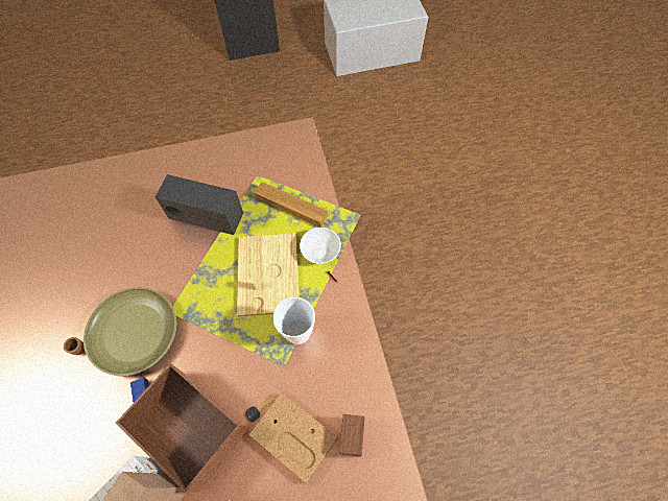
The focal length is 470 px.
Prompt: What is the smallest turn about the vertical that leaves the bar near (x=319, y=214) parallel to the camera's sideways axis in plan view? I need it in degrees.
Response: 28

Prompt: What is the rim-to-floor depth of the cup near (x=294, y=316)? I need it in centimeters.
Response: 9.0

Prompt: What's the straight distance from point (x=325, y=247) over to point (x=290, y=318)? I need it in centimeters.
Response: 17.4

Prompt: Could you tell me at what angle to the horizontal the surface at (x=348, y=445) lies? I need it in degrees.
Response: 0

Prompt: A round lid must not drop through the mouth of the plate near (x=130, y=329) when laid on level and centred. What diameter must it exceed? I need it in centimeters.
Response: 16.6

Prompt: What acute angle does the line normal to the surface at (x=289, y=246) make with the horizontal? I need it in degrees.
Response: 90

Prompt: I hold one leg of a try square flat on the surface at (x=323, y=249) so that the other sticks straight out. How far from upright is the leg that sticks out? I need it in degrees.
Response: 1

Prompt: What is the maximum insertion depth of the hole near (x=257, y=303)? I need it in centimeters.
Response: 0.5

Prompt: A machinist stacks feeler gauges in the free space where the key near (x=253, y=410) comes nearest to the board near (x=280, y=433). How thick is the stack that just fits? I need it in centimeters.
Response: 0.7

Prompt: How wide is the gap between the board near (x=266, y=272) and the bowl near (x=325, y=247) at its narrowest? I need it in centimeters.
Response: 1.7

